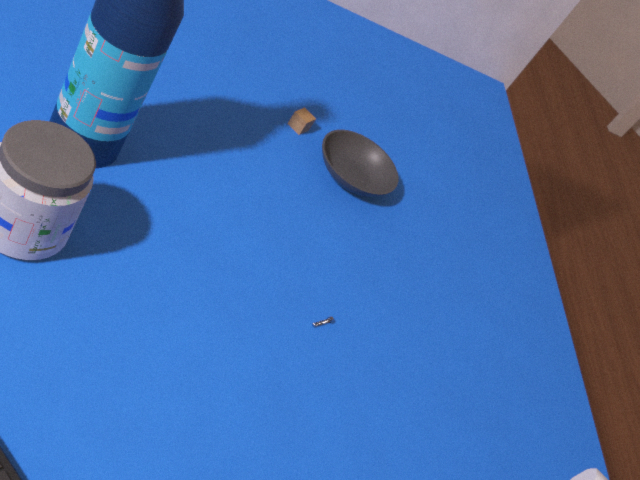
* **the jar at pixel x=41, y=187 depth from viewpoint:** 70.2 centimetres
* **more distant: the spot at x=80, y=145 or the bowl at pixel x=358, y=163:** the bowl at pixel x=358, y=163
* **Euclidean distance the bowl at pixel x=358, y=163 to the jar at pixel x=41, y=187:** 48.9 centimetres
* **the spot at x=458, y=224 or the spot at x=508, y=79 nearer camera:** the spot at x=458, y=224
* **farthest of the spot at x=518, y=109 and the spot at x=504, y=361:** the spot at x=518, y=109
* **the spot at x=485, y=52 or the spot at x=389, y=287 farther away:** the spot at x=485, y=52
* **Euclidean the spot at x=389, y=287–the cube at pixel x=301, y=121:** 24.4 centimetres
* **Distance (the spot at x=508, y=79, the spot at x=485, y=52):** 7.1 centimetres
